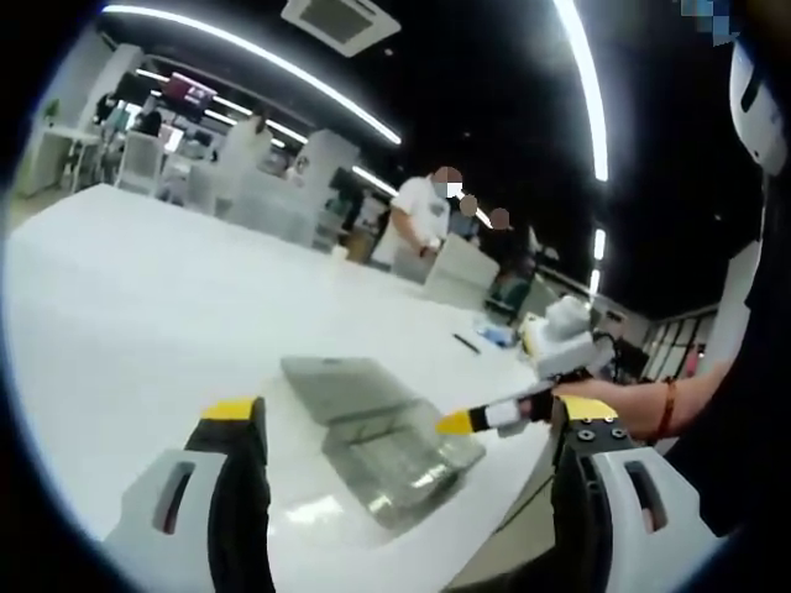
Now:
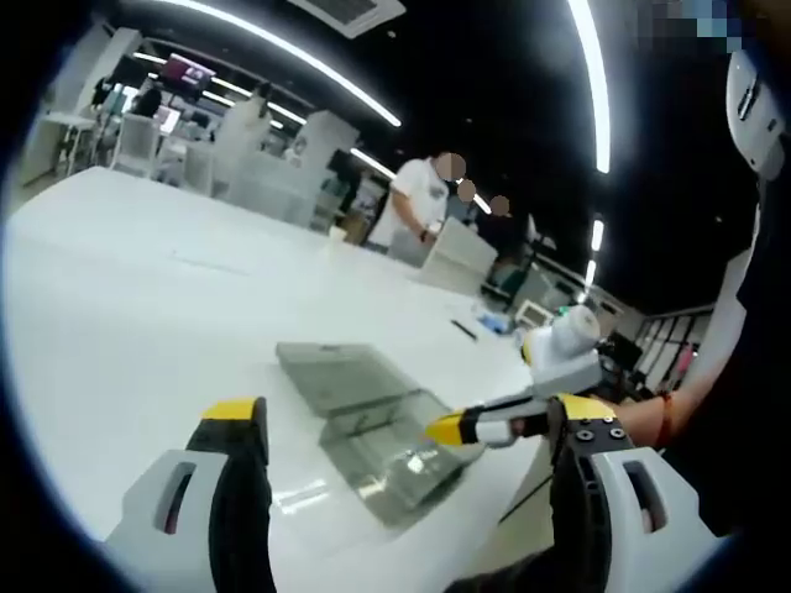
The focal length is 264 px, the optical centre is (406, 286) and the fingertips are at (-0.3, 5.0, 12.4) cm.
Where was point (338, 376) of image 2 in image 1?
[339, 387]
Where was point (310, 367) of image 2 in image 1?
[313, 379]
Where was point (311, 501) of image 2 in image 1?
[312, 502]
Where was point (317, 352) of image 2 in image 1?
[319, 365]
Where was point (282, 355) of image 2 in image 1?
[286, 368]
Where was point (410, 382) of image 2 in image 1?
[411, 392]
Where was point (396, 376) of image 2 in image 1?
[396, 387]
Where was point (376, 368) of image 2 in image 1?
[377, 380]
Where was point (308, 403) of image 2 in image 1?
[310, 413]
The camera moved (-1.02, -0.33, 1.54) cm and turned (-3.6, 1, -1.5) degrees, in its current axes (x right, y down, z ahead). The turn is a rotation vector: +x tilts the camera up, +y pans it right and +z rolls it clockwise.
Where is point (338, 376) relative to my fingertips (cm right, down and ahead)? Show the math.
Match in image 1: (339, 387)
Lens distortion: small
With the camera's turn undone = (339, 387) rotated by (3.6, -1, 1.5) degrees = (333, 367)
Parallax in y = 367 - 376 = -9 px, too small to triangulate
Estimated depth: about 31.2 cm
Right of the camera: about -8.7 cm
Down from the camera: about 11.3 cm
Offset = (right, down, depth) - fingertips = (-8.7, 11.3, 31.2) - (-0.3, 5.0, 12.4) = (-8.4, 6.3, 18.8) cm
Would the fingertips close on that exact spot? no
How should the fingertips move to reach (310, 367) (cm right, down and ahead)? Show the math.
Match in image 1: (313, 379)
Lens distortion: small
With the camera's turn undone = (313, 379) rotated by (3.6, -1, 1.5) degrees = (308, 359)
Parallax in y = 359 - 367 = -8 px, too small to triangulate
Estimated depth: about 29.7 cm
Right of the camera: about -11.7 cm
Down from the camera: about 9.9 cm
Offset = (right, down, depth) - fingertips = (-11.7, 9.9, 29.7) - (-0.3, 5.0, 12.4) = (-11.4, 4.9, 17.3) cm
Would the fingertips close on that exact spot? no
